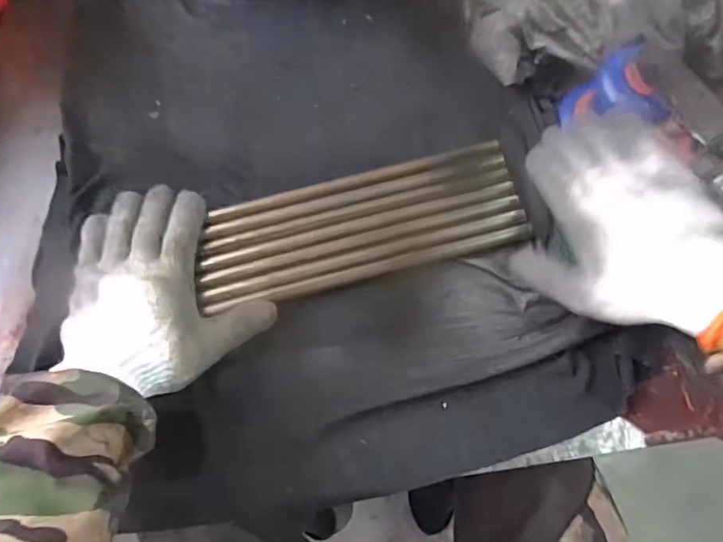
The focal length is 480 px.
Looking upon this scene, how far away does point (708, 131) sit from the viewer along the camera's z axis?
348 millimetres

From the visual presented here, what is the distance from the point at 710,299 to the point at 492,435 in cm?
17.2

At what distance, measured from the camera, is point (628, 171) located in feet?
1.113

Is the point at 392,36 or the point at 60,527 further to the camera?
the point at 392,36

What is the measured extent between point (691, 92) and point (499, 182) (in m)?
0.151

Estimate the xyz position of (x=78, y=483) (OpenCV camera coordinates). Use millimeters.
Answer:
(-148, 111, 254)

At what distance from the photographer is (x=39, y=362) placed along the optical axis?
0.388 metres

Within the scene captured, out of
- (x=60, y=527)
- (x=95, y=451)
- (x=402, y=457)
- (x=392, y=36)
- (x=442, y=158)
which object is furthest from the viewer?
(x=392, y=36)

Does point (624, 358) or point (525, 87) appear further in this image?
point (525, 87)

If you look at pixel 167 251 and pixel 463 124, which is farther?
pixel 463 124

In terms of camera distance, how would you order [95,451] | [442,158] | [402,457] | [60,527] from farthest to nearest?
[442,158], [402,457], [95,451], [60,527]

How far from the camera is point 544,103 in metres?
0.437

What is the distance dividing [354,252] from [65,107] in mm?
326

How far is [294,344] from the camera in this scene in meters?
0.379

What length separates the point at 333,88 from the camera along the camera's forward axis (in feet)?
1.548

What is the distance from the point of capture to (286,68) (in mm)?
484

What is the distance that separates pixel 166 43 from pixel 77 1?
0.117 m

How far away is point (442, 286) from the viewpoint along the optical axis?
1.280ft

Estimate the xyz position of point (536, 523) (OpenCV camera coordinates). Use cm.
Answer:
(15.5, 22.3, 42.0)

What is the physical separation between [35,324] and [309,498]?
0.271 meters

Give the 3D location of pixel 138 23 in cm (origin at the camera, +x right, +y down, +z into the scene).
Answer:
(-23.5, -26.2, 51.2)

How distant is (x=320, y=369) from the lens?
37.0 cm

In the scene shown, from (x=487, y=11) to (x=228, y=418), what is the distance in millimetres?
426
